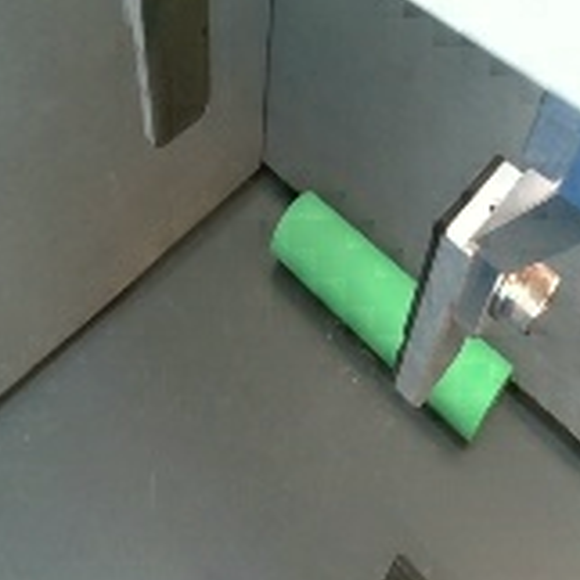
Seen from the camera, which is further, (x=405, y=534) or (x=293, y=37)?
(x=293, y=37)

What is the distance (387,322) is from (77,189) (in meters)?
0.195

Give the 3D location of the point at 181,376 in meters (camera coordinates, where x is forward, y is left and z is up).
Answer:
(0.334, 0.065, -0.039)

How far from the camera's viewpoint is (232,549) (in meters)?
0.284

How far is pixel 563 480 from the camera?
314 mm

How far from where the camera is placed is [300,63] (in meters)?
0.407

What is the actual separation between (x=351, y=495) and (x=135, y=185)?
198mm

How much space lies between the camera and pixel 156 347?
34.3 cm

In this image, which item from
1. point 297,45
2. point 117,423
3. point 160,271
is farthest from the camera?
point 297,45

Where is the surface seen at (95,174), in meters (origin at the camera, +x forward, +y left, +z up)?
(0.347, 0.121, 0.054)

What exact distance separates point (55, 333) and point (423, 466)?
22.3 centimetres

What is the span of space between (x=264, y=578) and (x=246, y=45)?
0.273m

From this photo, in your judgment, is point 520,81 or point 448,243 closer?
point 448,243

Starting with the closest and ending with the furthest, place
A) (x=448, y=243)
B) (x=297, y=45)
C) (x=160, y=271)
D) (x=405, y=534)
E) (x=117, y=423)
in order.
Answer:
(x=448, y=243), (x=405, y=534), (x=117, y=423), (x=160, y=271), (x=297, y=45)

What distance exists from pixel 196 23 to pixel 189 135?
214mm

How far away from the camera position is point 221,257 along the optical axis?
381 millimetres

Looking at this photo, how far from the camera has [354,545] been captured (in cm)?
28.9

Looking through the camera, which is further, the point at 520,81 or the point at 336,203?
the point at 336,203

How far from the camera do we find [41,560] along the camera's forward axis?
0.274 metres

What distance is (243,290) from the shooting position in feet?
1.210

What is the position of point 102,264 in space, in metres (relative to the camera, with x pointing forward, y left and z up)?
(0.350, 0.118, 0.012)

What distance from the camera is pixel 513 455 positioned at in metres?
0.320

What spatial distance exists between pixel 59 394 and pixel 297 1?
26.0 cm
